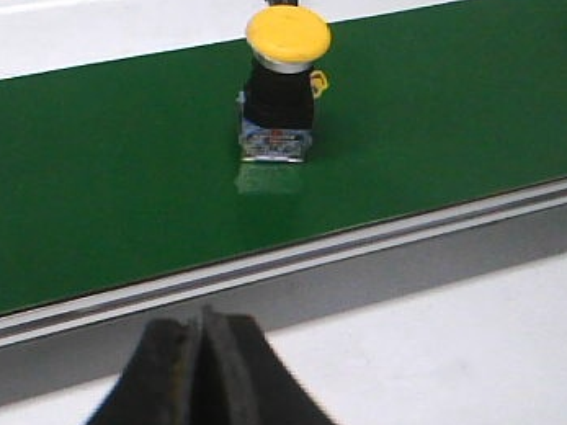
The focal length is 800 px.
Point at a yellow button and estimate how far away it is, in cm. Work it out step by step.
Pixel: (283, 33)
Opposite edges: (247, 34), (329, 34)
Apparent size = 329 − 247 = 82 px
Actual size ≈ 3.7 cm
Depth = focal length × actual size ÷ apparent size = 800 × 3.7 ÷ 82 = 36.1 cm
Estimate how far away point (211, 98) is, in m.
0.430
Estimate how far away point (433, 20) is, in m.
0.484
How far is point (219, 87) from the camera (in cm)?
43.6
